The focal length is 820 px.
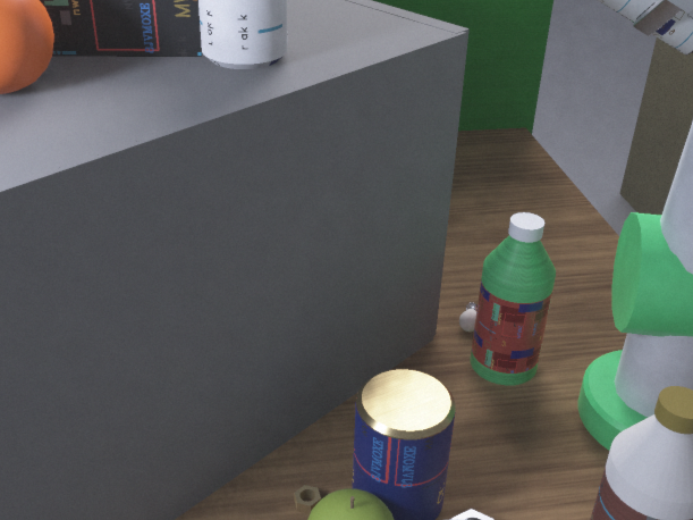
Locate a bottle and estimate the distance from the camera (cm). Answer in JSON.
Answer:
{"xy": [513, 304], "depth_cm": 73.8}

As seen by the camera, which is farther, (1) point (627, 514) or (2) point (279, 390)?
(2) point (279, 390)

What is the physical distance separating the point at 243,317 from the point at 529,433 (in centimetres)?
29.4

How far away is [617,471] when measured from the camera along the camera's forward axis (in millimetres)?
537

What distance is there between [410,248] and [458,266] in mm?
234

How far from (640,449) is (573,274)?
1.457 ft

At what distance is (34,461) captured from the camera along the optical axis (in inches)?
20.31

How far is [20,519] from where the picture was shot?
527mm

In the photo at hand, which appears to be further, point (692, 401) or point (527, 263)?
point (527, 263)

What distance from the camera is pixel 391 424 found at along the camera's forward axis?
23.06 inches

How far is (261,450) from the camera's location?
27.38 inches

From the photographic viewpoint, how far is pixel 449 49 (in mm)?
663

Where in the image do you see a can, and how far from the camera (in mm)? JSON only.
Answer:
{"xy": [404, 444], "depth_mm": 582}

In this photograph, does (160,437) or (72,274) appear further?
(160,437)

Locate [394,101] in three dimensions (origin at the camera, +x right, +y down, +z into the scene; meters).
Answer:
(0.037, -0.123, 0.637)

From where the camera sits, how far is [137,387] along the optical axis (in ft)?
1.83

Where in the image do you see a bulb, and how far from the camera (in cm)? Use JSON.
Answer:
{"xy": [468, 317], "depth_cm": 84.4}

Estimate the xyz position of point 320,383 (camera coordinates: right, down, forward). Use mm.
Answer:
(-23, 108, 721)

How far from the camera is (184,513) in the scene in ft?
2.13

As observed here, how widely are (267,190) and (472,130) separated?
776 millimetres
